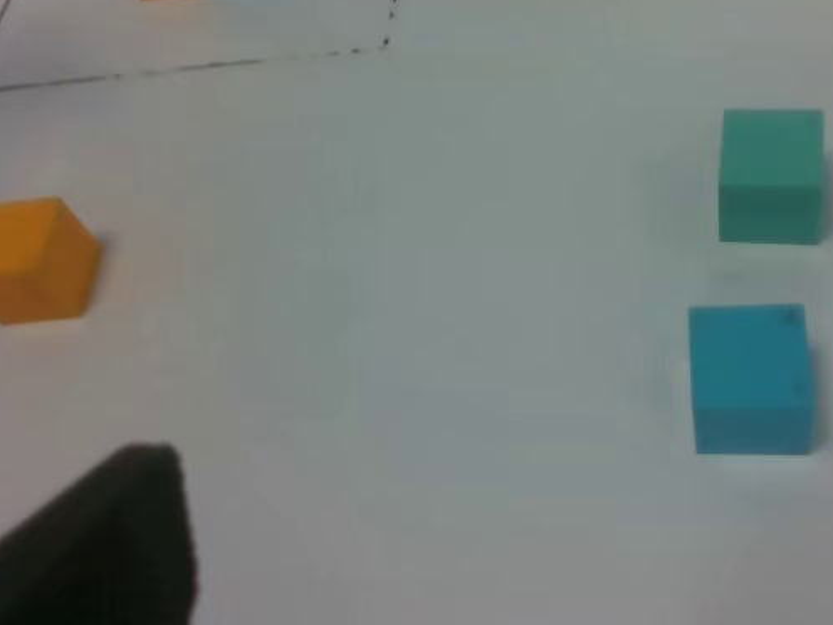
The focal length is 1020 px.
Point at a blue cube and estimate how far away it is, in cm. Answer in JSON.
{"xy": [753, 378], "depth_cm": 35.0}
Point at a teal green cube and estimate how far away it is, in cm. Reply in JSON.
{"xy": [773, 177], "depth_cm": 39.4}
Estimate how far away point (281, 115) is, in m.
0.517
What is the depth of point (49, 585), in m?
0.088
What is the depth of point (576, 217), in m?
0.448
